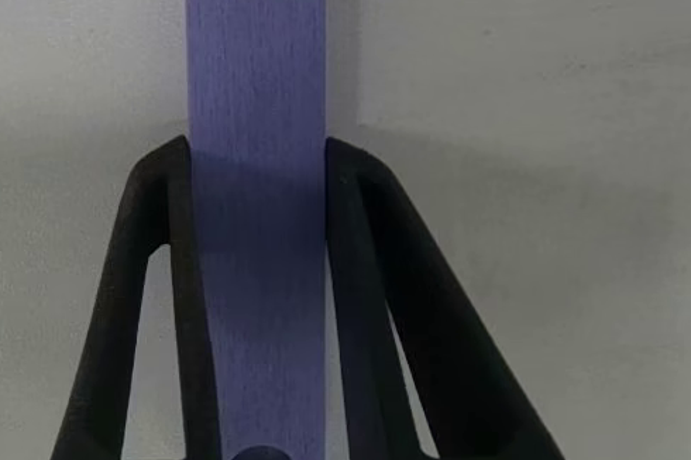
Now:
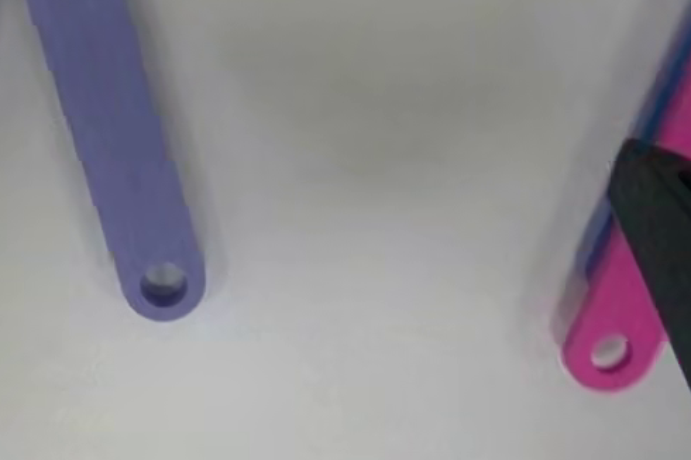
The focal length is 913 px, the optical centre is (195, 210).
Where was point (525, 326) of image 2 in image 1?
out of view
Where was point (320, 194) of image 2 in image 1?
out of view
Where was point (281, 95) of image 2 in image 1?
out of view
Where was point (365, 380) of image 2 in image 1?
out of view
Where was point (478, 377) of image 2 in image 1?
out of view
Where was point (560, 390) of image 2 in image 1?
out of view
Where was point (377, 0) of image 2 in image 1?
out of view
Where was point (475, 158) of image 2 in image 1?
out of view
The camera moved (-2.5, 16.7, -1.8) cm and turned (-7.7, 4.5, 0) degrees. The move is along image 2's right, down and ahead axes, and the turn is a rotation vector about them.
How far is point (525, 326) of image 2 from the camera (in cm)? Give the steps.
In image 1: out of view, so can't triangulate
Estimated depth ≈ 20.8 cm
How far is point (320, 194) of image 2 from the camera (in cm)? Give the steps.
In image 1: out of view, so can't triangulate
Estimated depth ≈ 19.7 cm
